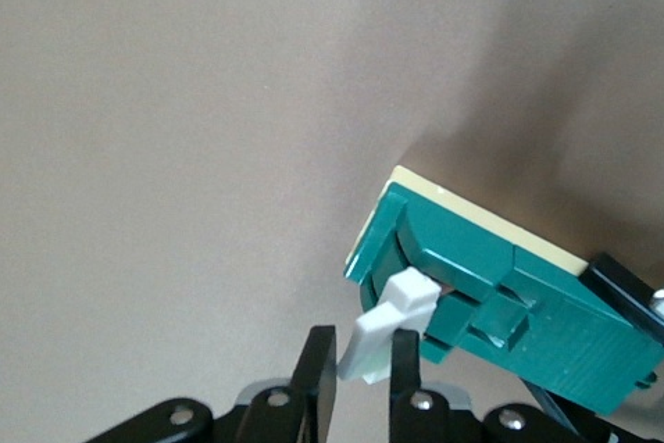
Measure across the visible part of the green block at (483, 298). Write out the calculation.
Actual size ~ 12.1 cm
Edges: (361, 236), (648, 382)
Size in pixels = sqrt((648 - 361)**2 + (382 - 236)**2) = 322 px
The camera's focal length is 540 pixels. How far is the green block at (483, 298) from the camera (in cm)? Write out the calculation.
Distance from the camera = focal length * actual size / size in pixels = 540 * 12.1 / 322 = 20.3 cm
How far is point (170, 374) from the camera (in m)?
0.281
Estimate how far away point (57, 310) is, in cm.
27.8
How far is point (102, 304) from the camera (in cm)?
27.1
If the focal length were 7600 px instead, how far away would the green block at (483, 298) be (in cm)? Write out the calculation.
Distance from the camera = focal length * actual size / size in pixels = 7600 * 12.1 / 322 = 285.6 cm
